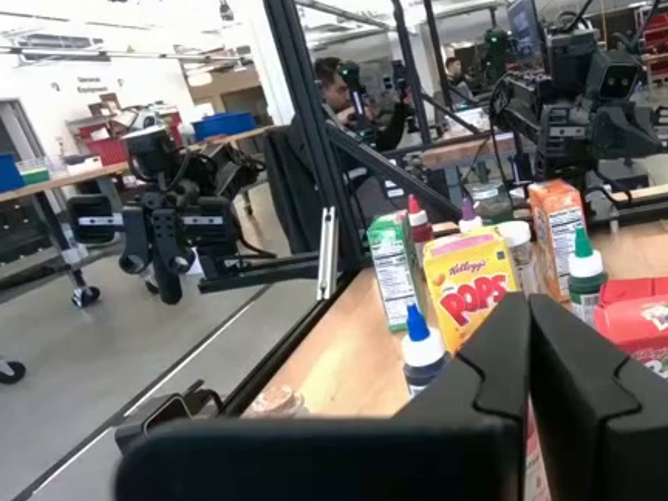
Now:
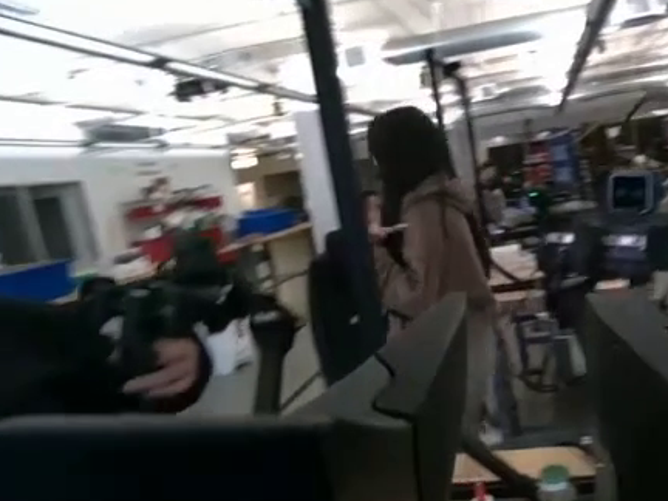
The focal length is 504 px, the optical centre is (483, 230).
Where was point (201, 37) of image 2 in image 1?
out of view
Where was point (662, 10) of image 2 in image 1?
out of view
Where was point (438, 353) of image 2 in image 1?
on the gripper
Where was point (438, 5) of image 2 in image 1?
out of view
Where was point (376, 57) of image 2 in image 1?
out of view
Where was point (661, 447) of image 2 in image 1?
on the gripper
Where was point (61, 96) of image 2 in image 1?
out of view
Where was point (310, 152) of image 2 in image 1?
[264, 57]
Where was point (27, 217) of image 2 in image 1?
out of view
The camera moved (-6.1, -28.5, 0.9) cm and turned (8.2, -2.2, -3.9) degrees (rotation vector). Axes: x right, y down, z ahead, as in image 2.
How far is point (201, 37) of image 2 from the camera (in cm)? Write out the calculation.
Match in image 1: out of view, so can't triangulate
Depth ≈ 364.0 cm
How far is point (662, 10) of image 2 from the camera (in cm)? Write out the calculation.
Match in image 1: out of view, so can't triangulate
Depth ≈ 451.5 cm
